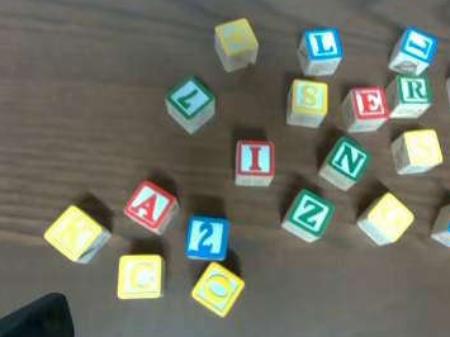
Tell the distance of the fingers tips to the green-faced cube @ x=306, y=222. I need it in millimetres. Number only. 229
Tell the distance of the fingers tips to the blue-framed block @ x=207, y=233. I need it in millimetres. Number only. 220
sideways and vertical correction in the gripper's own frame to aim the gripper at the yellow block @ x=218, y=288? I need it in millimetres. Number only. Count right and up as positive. [-36, -136]
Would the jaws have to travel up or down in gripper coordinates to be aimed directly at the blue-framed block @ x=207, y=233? down
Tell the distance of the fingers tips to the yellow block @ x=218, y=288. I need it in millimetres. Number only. 214
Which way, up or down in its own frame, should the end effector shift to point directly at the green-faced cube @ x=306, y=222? down
